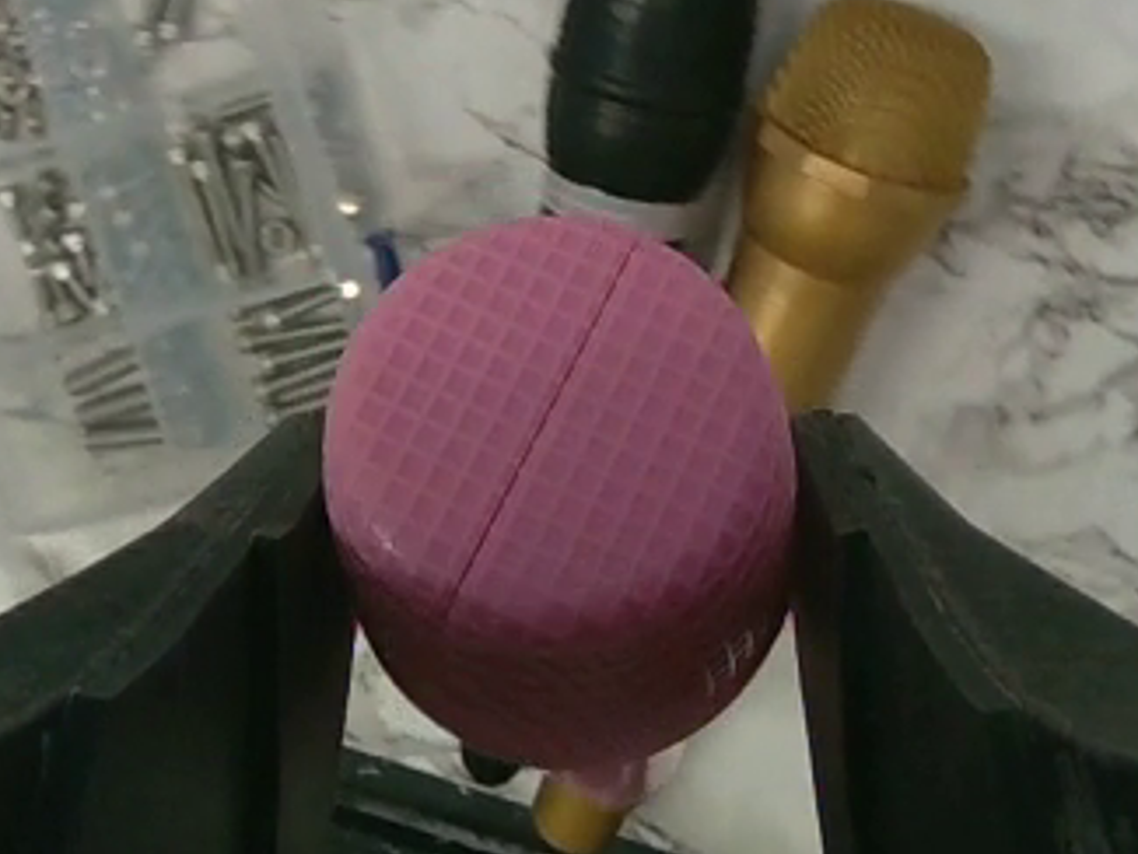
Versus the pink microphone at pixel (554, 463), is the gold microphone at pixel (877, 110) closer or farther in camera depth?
farther

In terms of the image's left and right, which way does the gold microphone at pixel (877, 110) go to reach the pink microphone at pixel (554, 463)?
left

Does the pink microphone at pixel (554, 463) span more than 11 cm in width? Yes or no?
No.

